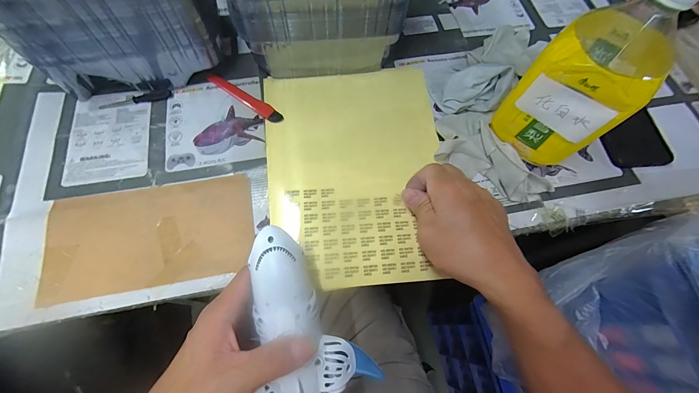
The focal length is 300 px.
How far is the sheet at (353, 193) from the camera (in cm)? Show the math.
Edge pixels: (348, 74), (348, 288)
Real size ≈ 25.7 cm
Apparent size = 288 - 74 = 214 px
Distance = focal length × real size / apparent size = 300 × 25.7 / 214 = 36.0 cm
